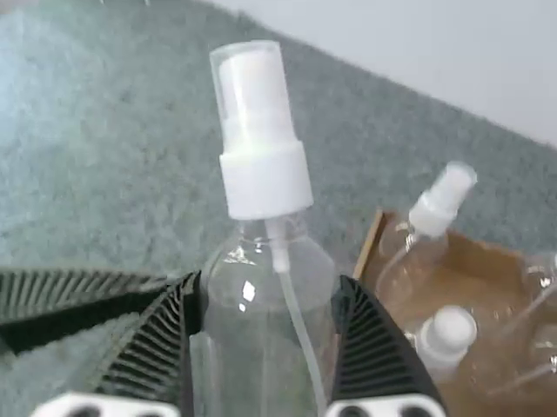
What's the z-distance of the point at (176, 93) from the camera? I need it in centimeters. Answer in JSON.
Answer: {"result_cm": 47.8}
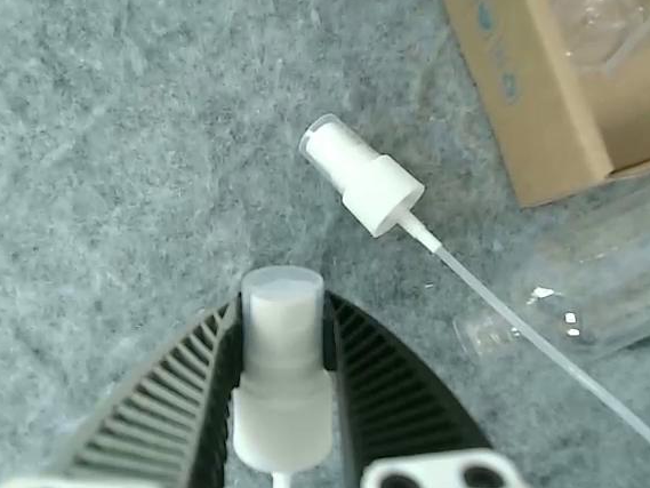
What's the z-distance of the point at (595, 76) from the camera? I need it in centimeters. Answer in JSON.
Answer: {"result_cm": 18.8}
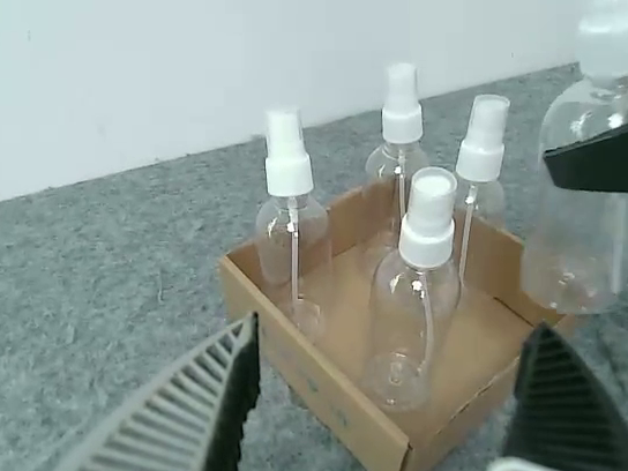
What's the z-distance of the pale wall at pixel (121, 51) from the camera? I need it in centimeters. Answer in JSON.
Answer: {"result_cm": 50.3}
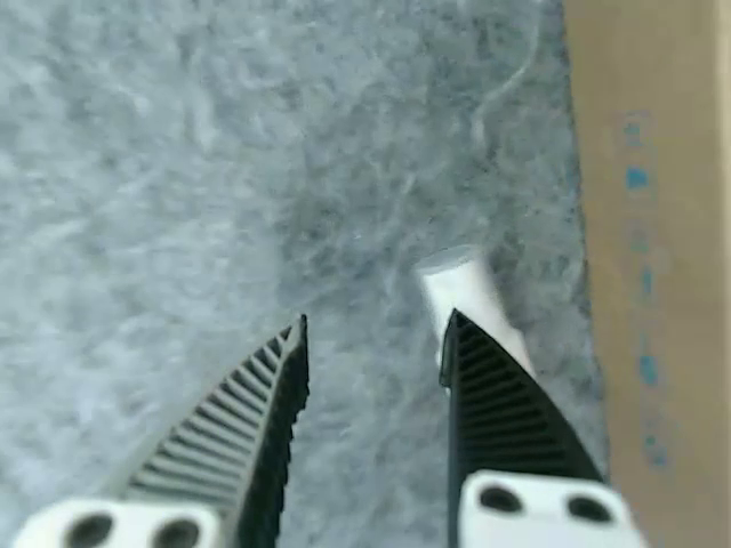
What's the z-distance of the point at (391, 212) from the camera? I need it in centimeters. Answer in JSON.
Answer: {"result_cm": 13.0}
